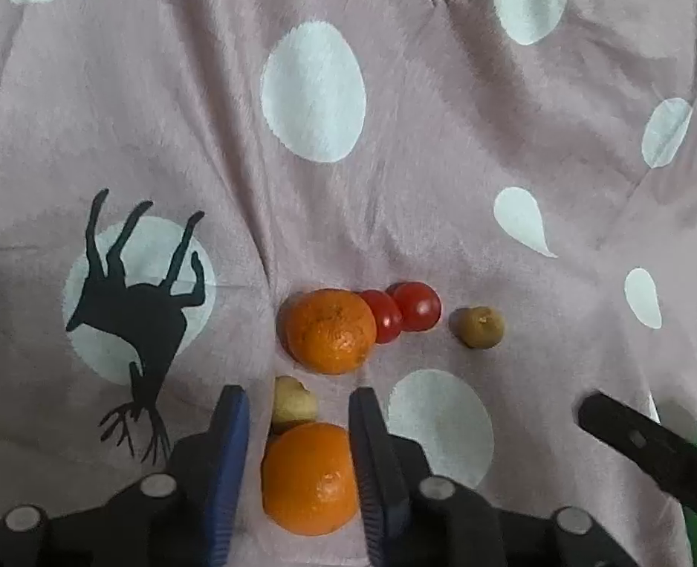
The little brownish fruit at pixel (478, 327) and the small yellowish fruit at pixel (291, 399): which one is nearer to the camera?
small yellowish fruit
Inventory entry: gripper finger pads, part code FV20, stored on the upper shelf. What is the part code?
FV20
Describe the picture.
A dark gripper reaches over several small round fruits, including two orange ones and two red ones, on a patterned cloth.
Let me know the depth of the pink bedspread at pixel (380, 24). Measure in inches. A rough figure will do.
9
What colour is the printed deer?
The deer is very dark grey, almost black.
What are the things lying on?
They are on a wrinkled, dusky pink cloth with pale spots and a dark deer print.
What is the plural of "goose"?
The plural of "goose" is "geese".
